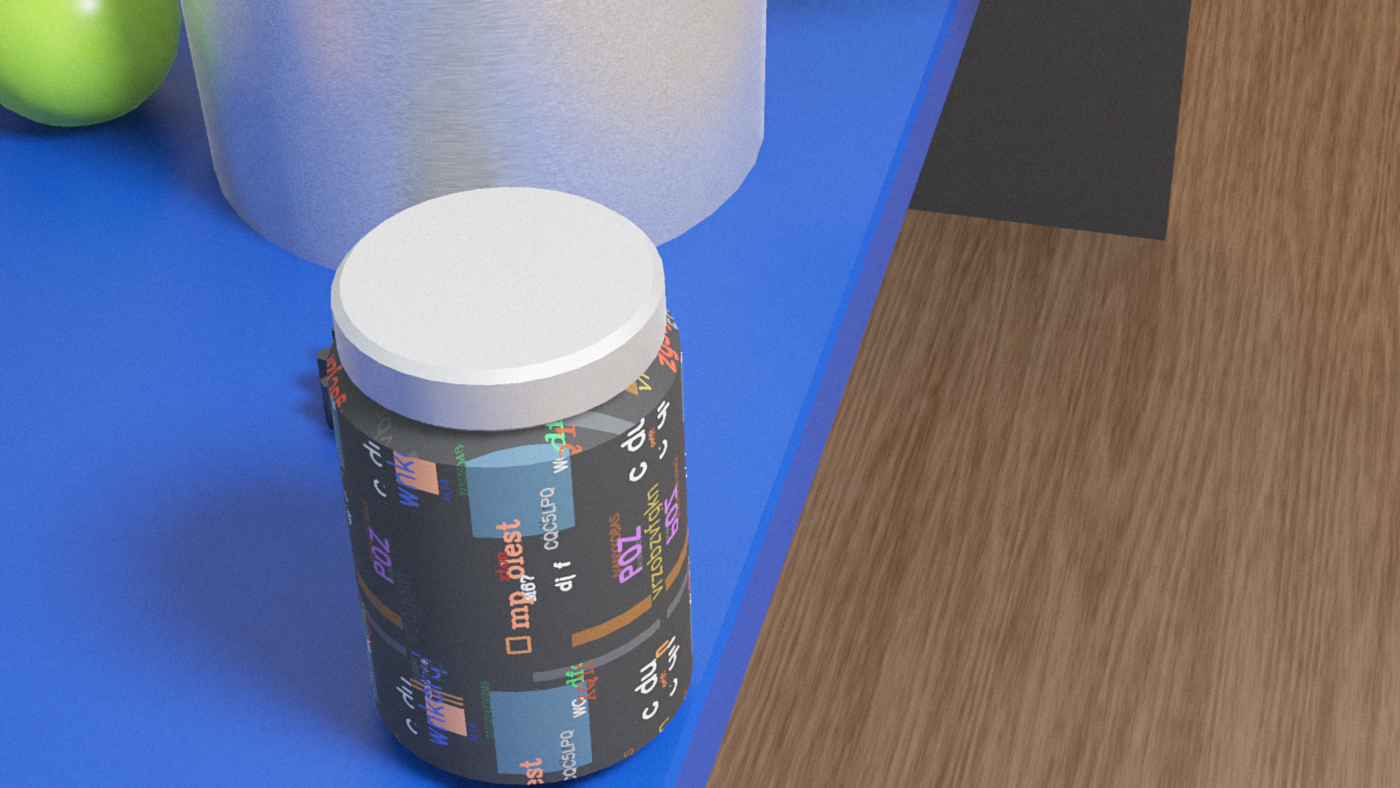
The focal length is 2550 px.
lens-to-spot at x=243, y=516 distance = 0.627 m
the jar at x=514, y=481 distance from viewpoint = 0.494 m
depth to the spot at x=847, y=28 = 0.806 m
